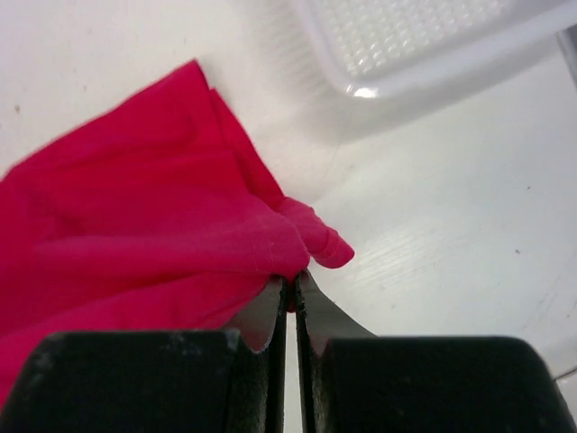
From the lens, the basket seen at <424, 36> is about 13.9 inches away.
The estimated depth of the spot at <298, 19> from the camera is 13.8 inches.
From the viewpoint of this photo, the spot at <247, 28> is 13.8 inches away.
